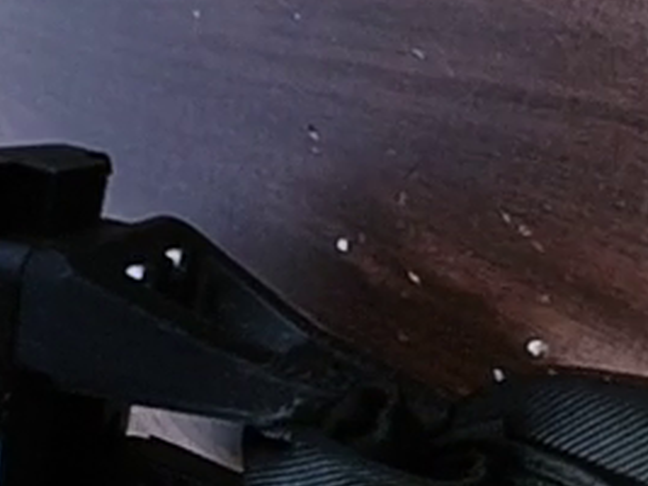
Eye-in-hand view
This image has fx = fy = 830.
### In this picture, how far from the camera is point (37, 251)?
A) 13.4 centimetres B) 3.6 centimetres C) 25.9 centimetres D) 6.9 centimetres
A) 13.4 centimetres

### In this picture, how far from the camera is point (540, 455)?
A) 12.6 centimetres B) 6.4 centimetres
A) 12.6 centimetres

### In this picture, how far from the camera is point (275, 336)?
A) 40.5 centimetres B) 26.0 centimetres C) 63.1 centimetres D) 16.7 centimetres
D) 16.7 centimetres

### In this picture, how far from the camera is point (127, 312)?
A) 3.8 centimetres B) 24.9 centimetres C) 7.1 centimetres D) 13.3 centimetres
D) 13.3 centimetres

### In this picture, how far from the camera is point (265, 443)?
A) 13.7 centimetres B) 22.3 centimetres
A) 13.7 centimetres

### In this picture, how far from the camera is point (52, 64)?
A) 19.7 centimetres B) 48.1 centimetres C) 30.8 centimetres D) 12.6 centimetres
C) 30.8 centimetres

